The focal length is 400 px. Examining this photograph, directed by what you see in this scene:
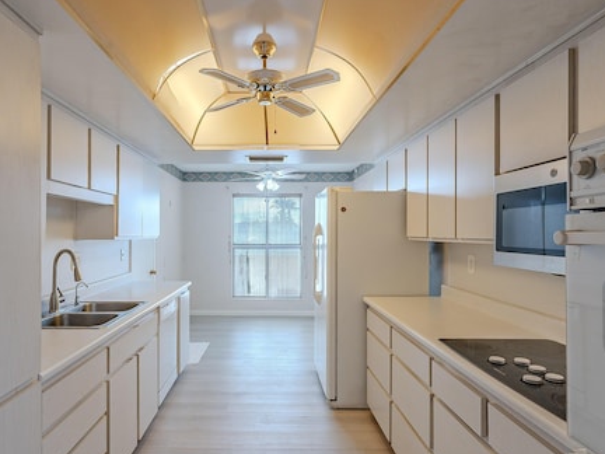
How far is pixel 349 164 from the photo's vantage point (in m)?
5.25

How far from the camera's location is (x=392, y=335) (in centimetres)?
259

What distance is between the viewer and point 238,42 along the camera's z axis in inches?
95.9

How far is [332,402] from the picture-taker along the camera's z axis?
3.26 meters

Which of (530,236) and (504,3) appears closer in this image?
(504,3)

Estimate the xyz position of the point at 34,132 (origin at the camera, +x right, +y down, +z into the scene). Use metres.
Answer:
(-0.96, -0.34, 1.34)

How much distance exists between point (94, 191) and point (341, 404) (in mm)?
2484

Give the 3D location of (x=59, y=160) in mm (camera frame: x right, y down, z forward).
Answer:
(-1368, -373, 2113)

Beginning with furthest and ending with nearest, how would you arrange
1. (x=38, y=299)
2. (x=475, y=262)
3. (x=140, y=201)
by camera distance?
(x=140, y=201) → (x=475, y=262) → (x=38, y=299)

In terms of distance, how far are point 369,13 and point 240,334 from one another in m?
4.26

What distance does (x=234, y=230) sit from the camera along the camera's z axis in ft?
21.4

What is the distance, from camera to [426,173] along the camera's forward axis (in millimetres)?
3011

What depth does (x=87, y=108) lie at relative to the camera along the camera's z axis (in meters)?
2.37

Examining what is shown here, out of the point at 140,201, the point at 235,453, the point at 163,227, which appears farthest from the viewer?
the point at 163,227

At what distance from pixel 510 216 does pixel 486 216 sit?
28cm

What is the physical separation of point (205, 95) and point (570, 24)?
2640mm

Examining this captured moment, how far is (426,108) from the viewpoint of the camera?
8.52 ft

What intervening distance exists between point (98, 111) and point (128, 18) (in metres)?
0.82

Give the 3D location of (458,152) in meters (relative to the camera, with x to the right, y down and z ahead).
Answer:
(0.93, -0.45, 2.51)

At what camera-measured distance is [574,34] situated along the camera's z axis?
1595 mm

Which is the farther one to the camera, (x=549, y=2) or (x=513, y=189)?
(x=513, y=189)

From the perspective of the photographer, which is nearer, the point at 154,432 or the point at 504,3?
the point at 504,3

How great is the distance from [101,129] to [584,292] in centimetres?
287
